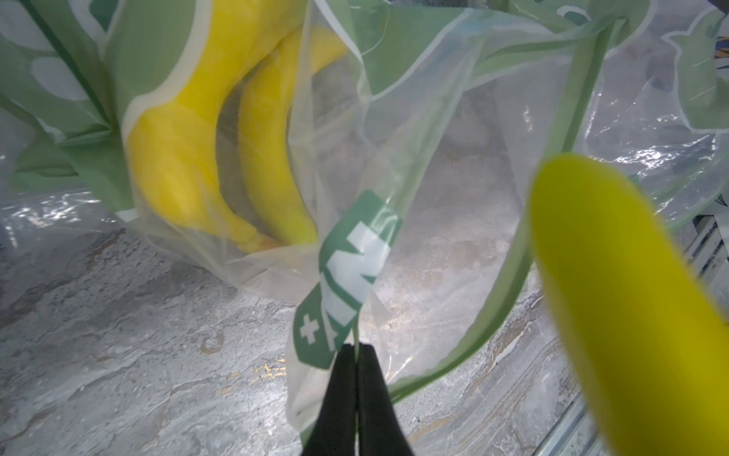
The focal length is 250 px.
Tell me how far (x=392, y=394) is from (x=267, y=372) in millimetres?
102

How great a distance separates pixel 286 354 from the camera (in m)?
0.182

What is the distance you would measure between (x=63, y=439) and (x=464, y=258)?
0.965 feet

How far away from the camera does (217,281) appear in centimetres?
17.3

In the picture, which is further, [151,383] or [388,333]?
[388,333]

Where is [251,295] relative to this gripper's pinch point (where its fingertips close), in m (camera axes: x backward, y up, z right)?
(-0.084, -0.002, -0.076)

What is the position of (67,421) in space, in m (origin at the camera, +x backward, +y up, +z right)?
(-0.142, -0.108, -0.162)

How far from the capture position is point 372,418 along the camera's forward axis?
6.2cm

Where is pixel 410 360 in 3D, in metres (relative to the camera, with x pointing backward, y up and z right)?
(-0.215, -0.114, 0.043)

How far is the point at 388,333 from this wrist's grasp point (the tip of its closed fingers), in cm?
12.5

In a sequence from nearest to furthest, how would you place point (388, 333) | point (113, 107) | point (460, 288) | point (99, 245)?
point (113, 107), point (99, 245), point (388, 333), point (460, 288)

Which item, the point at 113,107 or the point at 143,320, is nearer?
the point at 113,107

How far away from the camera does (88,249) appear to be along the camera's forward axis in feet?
0.498

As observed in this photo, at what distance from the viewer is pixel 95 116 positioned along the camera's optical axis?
0.408 ft

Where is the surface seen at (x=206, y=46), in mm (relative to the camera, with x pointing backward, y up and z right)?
(-121, 75, -73)

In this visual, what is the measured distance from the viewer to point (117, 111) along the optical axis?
11.8 centimetres

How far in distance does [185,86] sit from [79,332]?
14.7 centimetres

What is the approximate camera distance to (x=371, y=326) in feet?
0.679

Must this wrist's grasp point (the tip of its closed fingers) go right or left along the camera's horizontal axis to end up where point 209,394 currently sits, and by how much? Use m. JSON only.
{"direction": "left", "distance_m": 0.097}

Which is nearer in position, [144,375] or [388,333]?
[144,375]

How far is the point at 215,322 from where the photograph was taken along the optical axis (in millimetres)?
170

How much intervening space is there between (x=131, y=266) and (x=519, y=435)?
0.352m

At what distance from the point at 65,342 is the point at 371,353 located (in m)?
0.182

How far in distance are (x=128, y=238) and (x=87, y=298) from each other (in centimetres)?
3.7

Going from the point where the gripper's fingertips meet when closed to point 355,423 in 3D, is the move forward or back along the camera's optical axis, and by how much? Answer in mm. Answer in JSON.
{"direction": "back", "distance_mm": 31}

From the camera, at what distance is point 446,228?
0.240 metres

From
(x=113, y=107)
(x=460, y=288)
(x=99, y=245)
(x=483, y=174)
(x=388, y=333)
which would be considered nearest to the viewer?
(x=113, y=107)
